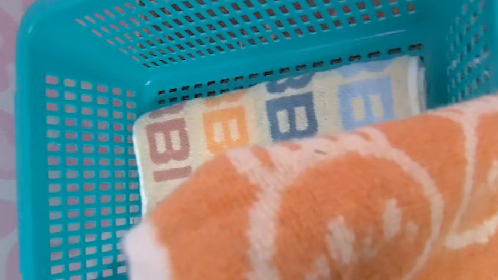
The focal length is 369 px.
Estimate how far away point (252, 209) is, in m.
0.068
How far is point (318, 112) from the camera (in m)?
0.273
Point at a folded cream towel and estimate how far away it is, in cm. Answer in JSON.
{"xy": [285, 109], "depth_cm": 28.0}
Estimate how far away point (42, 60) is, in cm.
29.9
